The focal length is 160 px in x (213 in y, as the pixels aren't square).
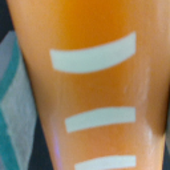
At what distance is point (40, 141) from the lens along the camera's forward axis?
142 millimetres

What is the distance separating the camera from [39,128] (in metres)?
0.137

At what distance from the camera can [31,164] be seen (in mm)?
150

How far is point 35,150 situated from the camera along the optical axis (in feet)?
0.475

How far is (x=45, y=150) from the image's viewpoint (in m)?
0.146
